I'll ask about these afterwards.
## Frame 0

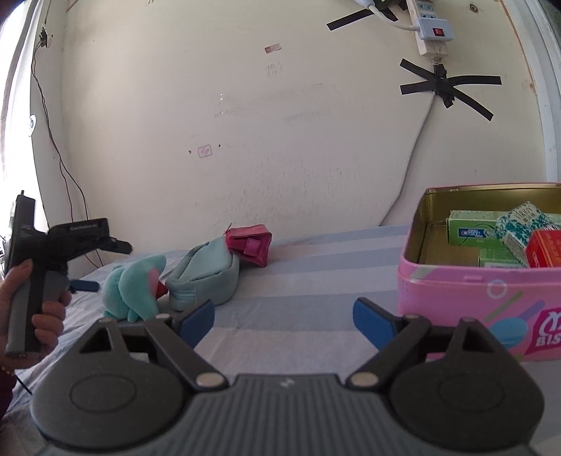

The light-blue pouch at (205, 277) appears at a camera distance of 28.3cm.
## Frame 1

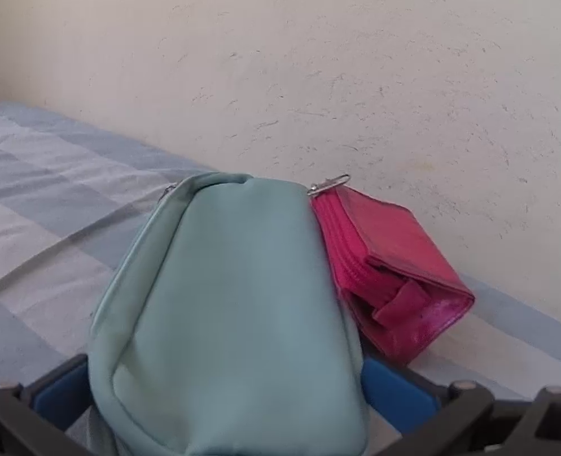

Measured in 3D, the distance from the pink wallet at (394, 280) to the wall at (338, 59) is 19.8cm.
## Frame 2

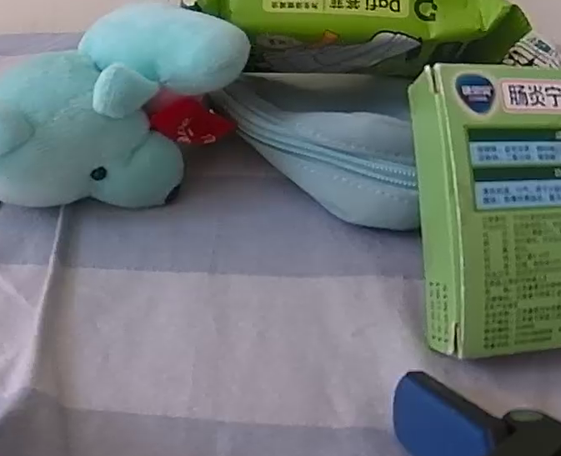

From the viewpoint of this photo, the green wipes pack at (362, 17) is 20.1cm away.
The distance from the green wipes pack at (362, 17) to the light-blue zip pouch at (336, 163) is 5.0cm.
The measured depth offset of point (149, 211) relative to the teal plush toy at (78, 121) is 4.0cm.
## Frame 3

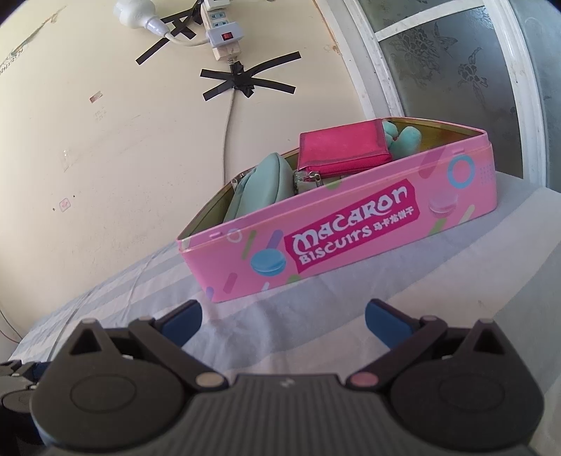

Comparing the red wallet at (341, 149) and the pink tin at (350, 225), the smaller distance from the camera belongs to the pink tin.
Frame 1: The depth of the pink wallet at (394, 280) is 14.5cm.
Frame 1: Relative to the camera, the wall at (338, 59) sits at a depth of 28.5cm.
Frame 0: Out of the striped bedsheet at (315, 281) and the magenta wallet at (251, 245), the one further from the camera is the magenta wallet.
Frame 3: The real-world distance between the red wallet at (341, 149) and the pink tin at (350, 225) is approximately 10.4cm.
